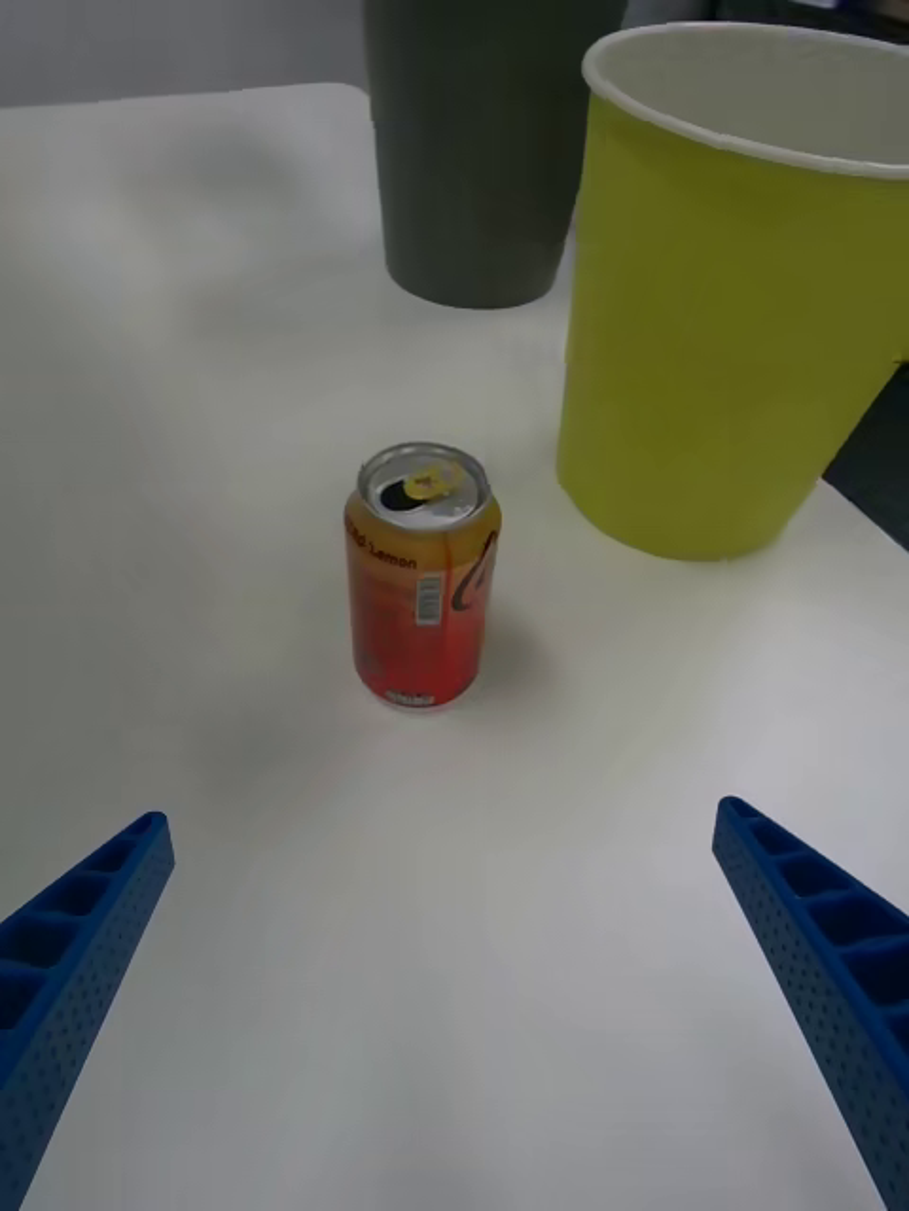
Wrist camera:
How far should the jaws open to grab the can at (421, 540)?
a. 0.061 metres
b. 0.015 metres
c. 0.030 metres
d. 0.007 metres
a
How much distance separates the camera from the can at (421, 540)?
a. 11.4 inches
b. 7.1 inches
a
